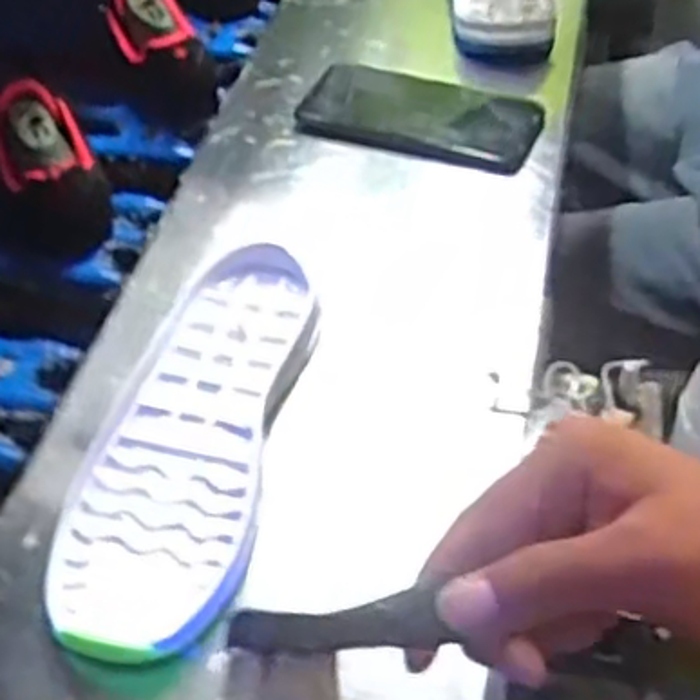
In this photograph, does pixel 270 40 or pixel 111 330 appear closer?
pixel 111 330

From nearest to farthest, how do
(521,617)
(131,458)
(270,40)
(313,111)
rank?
(521,617)
(131,458)
(313,111)
(270,40)

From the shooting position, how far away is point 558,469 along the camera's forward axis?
0.36 m

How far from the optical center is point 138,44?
0.77 metres

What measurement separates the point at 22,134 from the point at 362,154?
21.6 cm

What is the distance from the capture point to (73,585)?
1.652 feet

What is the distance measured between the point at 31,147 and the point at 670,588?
1.608 ft

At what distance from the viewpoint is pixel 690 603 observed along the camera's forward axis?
1.100ft

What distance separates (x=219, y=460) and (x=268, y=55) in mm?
384

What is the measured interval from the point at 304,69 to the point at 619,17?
22.97 inches

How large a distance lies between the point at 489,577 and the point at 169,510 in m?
0.23

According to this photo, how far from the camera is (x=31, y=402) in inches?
25.18

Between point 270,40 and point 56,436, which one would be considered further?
point 270,40

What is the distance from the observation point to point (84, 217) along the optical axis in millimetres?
753

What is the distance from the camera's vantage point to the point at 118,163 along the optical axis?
81.0 cm

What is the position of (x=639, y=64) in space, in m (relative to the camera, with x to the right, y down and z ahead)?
(0.266, -0.262, 0.992)

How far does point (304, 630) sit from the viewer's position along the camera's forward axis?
31.4cm

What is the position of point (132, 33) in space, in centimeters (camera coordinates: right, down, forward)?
(-15.5, -22.6, 77.2)

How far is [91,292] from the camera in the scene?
2.319ft

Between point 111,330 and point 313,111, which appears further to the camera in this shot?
point 313,111

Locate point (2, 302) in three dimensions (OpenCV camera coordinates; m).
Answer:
(-0.213, -0.030, 0.682)

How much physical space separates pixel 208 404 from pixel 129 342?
0.07 metres

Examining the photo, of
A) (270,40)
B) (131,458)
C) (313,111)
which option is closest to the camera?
(131,458)
